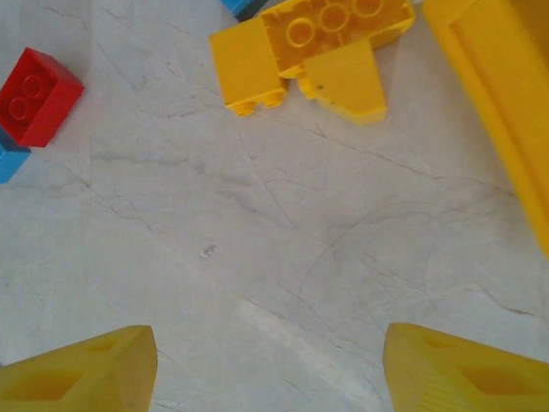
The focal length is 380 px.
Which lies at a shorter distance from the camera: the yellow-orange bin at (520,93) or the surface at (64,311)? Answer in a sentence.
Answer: Between the surface at (64,311) and the yellow-orange bin at (520,93), the nearer to the camera turns out to be the yellow-orange bin at (520,93).
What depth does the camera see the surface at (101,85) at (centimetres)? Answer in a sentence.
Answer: The range from the camera to the surface at (101,85) is 22.7 cm.
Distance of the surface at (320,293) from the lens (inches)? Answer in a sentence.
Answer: From the lens, the surface at (320,293) is about 8.1 in away.
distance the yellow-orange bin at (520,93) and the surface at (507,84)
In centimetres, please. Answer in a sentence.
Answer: The yellow-orange bin at (520,93) and the surface at (507,84) sit about 0.6 cm from each other.
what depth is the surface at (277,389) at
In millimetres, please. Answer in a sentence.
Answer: The z-distance from the camera to the surface at (277,389) is 215 mm.
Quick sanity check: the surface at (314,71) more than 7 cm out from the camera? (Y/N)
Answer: Y.
